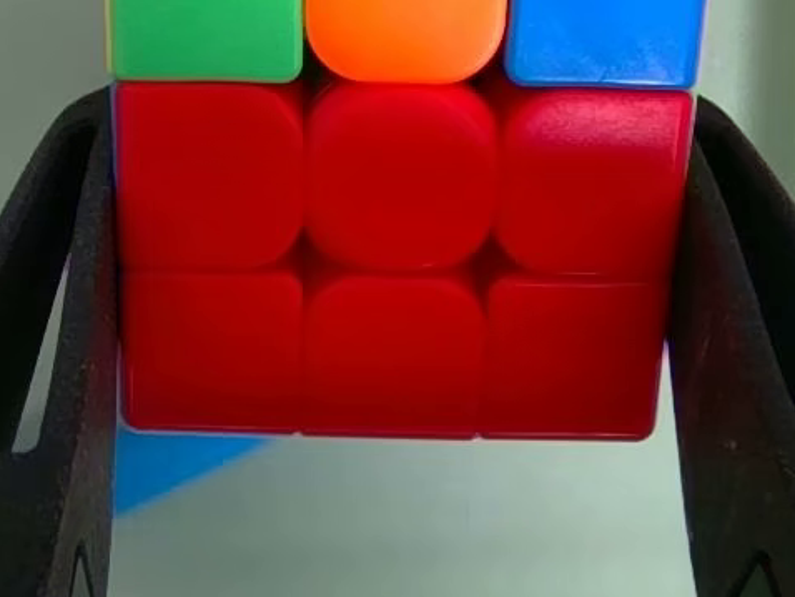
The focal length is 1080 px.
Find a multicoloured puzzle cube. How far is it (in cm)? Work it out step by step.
Pixel: (404, 49)
Edge pixels: (116, 148), (685, 164)
Size in the image = sqrt((685 - 116)^2 + (164 - 148)^2) = 569 px
Physical size: about 5.9 cm
Distance from the camera = focal length * physical size / size in the image = 1080 * 5.9 / 569 = 11.2 cm
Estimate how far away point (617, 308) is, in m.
0.12
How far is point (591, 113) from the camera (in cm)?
11.1
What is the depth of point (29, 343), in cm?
10.3
